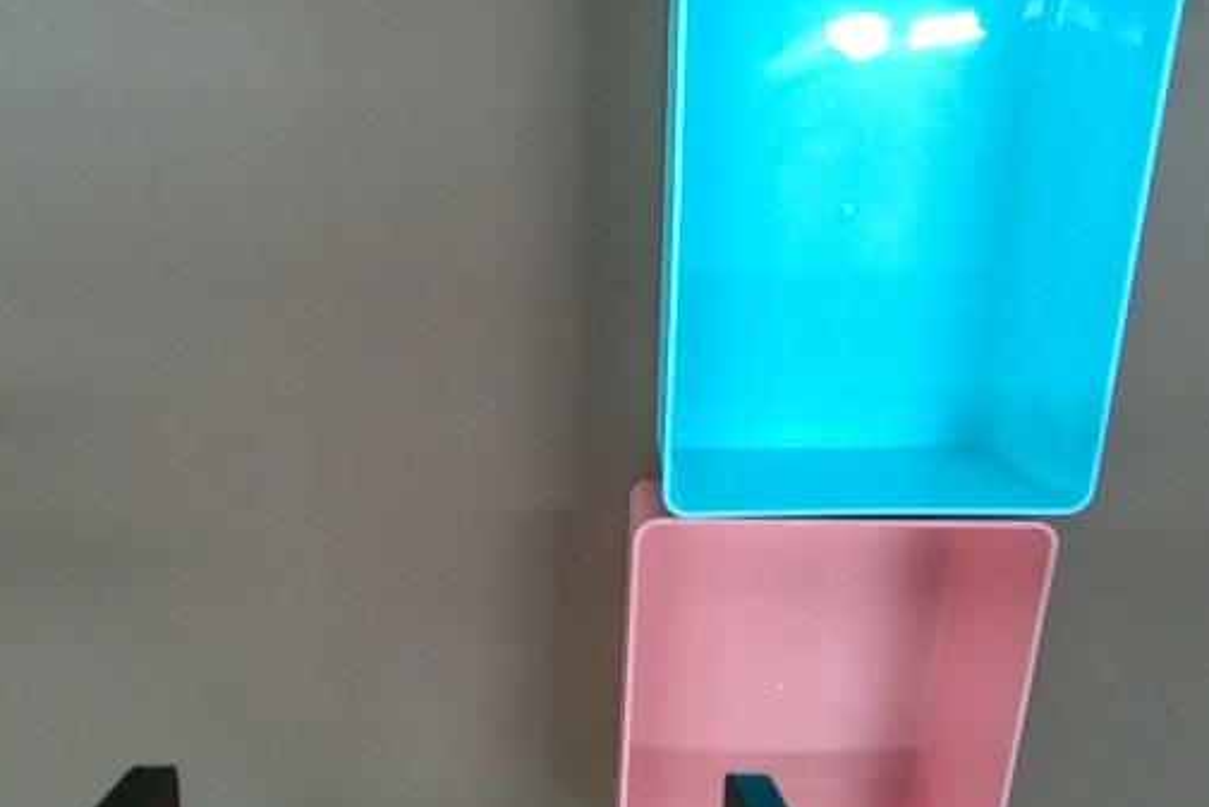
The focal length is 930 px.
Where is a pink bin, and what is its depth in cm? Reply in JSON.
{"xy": [841, 657], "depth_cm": 65.3}
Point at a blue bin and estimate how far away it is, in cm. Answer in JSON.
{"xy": [922, 63], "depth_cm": 54.1}
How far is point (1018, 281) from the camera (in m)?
0.569
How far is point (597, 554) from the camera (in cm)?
63.3
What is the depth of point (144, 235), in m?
0.574
